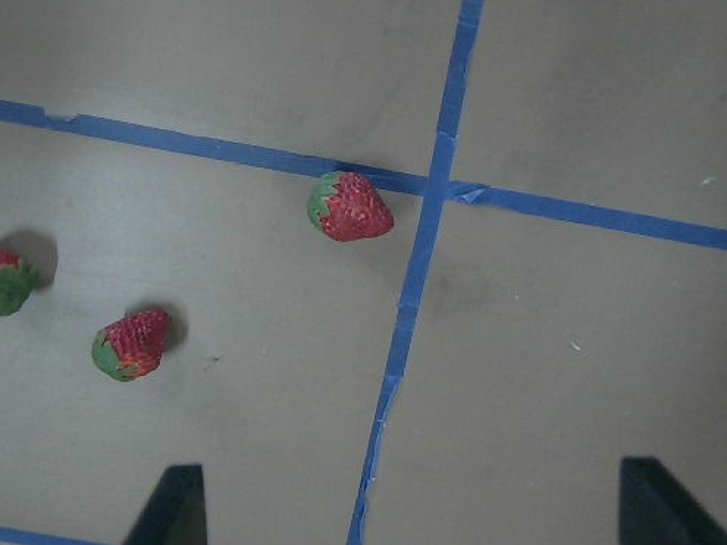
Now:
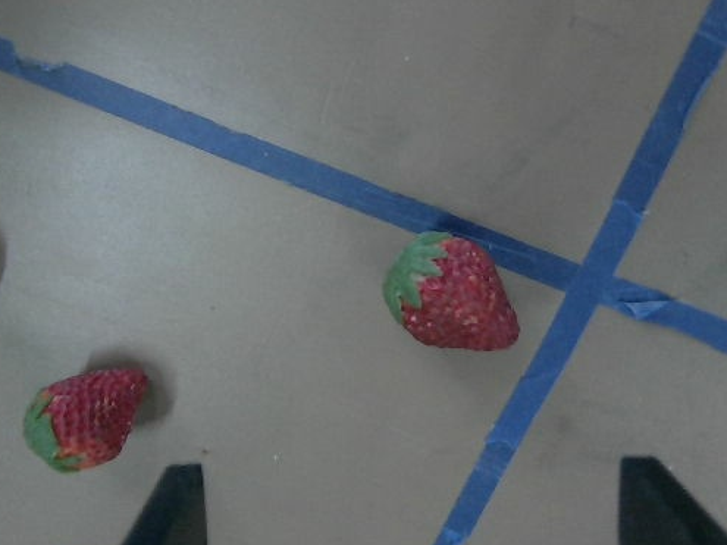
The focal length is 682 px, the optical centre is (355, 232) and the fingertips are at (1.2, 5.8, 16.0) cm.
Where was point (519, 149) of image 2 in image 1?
[373, 113]
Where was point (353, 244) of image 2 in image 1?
[285, 194]
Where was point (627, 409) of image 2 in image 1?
[480, 264]
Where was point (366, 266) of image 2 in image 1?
[296, 206]
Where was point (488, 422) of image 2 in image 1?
[396, 293]
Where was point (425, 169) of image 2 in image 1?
[319, 137]
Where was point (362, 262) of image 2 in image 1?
[293, 204]
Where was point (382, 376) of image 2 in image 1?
[321, 275]
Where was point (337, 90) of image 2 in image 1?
[255, 98]
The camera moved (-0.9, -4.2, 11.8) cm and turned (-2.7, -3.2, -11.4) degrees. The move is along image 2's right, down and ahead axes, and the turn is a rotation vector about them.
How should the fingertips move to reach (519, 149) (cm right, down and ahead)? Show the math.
Match in image 1: (373, 113)
Lens distortion: small
With the camera's turn undone = (373, 113) rotated by (2.7, 3.2, 11.4) degrees = (438, 89)
Disparity in x = 438 - 519 = -81 px
Pixels from centre = 438 - 355 = 83 px
Depth = (focal length * move right - pixels from centre * move ahead) / disparity = (682 * (-0.9) - 83 * 11.8) / (-81) = (-613.8 - 979.4) / (-81) = -1593.2 / (-81) = 19.7 cm
Right of the camera = (x - centre x) * depth / focal length = (519 - 355) * 19.7 / 682 = 4.7 cm
Down from the camera = (y - centre y) * depth / focal length = (149 - 232) * 19.7 / 682 = -2.4 cm
Offset = (right, down, depth) - fingertips = (4.7, -2.4, 19.7) - (1.2, 5.8, 16.0) = (3.5, -8.2, 3.7) cm
Would the fingertips close on that exact spot? no
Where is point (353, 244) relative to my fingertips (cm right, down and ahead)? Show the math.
Match in image 1: (285, 194)
Lens distortion: small
With the camera's turn undone = (285, 194) rotated by (2.7, 3.2, 11.4) degrees = (335, 153)
Disparity in y = 153 - 244 = -91 px
Pixels from centre = 153 - 232 = -79 px
Depth = (focal length * move down - pixels from centre * move ahead) / disparity = (682 * (-4.2) - (-79) * 11.8) / (-91) = (-2864.4 - (-932.2)) / (-91) = -1932.2 / (-91) = 21.2 cm
Right of the camera = (x - centre x) * depth / focal length = (353 - 355) * 21.2 / 682 = -0.1 cm
Down from the camera = (y - centre y) * depth / focal length = (244 - 232) * 21.2 / 682 = 0.4 cm
Offset = (right, down, depth) - fingertips = (-0.1, 0.4, 21.2) - (1.2, 5.8, 16.0) = (-1.3, -5.4, 5.2) cm
Would the fingertips close on that exact spot? no
